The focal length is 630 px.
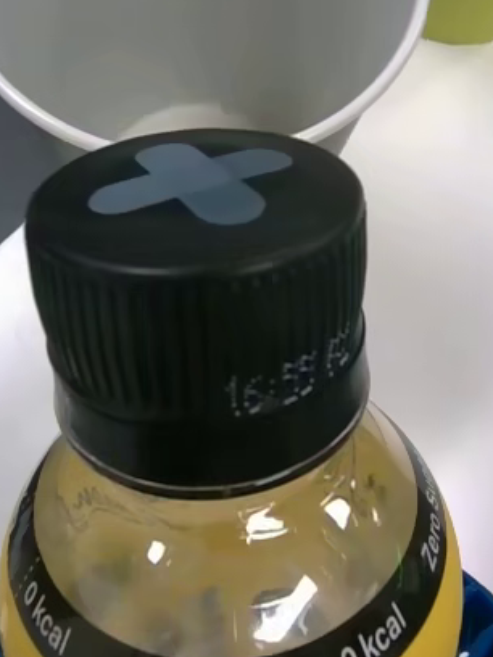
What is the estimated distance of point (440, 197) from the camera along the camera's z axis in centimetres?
50.4

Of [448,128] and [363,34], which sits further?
[448,128]

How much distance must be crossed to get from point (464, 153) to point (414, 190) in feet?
0.183

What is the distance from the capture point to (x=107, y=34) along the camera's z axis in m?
0.412

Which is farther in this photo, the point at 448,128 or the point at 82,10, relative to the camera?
the point at 448,128

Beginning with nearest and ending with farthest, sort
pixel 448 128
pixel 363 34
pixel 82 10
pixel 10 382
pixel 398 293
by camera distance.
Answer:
pixel 363 34
pixel 82 10
pixel 10 382
pixel 398 293
pixel 448 128

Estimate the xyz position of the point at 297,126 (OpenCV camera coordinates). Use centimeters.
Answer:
(3.8, -15.1, 47.7)

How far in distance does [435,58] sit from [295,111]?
158 mm

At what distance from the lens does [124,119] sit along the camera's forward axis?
1.611ft

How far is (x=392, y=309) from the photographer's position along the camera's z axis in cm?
47.5

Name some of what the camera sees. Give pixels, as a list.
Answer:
- black cap [200,266]

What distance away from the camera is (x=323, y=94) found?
0.420 m

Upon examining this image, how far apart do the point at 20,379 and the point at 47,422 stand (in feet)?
0.122

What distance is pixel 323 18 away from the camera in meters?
0.382

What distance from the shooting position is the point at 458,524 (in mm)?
435

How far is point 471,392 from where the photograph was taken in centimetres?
46.2

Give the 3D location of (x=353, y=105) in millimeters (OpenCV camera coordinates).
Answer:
(43, -89, 254)

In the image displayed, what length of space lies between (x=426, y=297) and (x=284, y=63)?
0.197 meters
